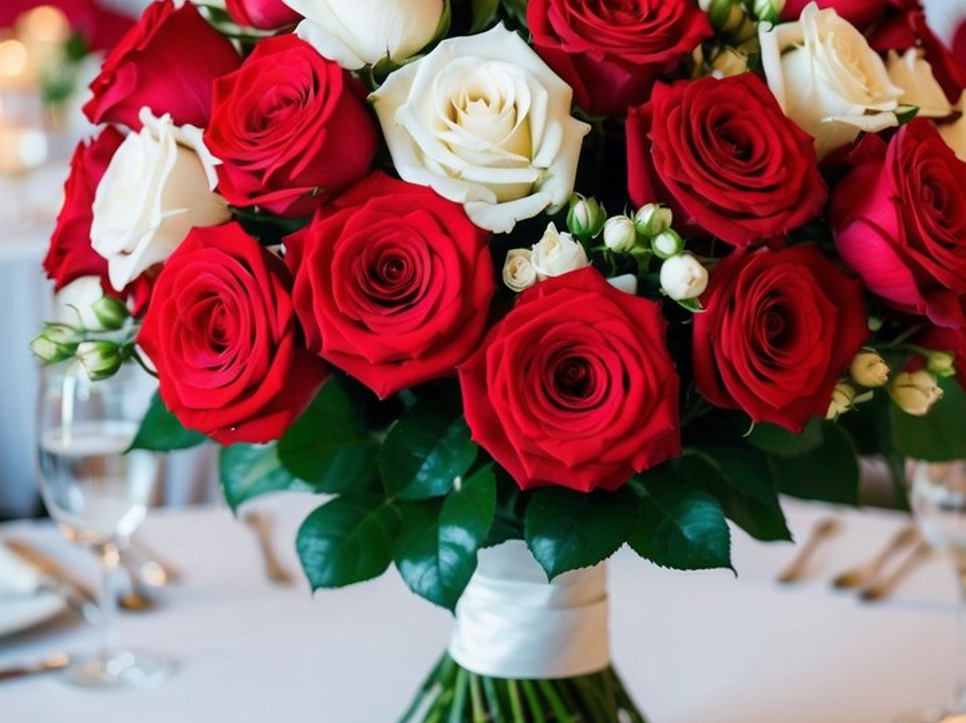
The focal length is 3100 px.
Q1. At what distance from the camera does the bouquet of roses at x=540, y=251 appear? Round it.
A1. Around 111 cm.

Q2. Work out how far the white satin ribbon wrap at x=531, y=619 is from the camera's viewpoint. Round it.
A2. Around 122 cm.

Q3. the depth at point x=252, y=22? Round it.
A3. Around 120 cm.

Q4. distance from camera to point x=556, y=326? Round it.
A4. Around 109 cm.

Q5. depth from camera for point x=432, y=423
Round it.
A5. Around 114 cm.

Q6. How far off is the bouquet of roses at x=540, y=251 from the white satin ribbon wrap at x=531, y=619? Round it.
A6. Around 19 cm.

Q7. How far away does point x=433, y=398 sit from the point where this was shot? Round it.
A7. Around 115 cm.

